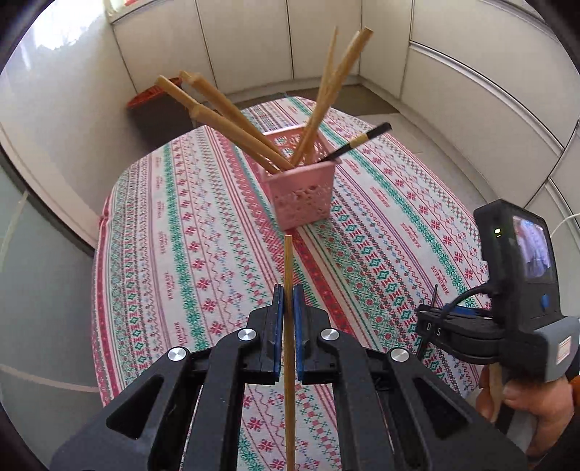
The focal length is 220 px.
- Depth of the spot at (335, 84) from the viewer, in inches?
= 7.0
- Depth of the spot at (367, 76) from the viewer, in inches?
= 37.8
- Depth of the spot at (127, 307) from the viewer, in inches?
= 9.3
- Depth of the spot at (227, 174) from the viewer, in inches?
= 13.7
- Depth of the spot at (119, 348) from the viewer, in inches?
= 8.0
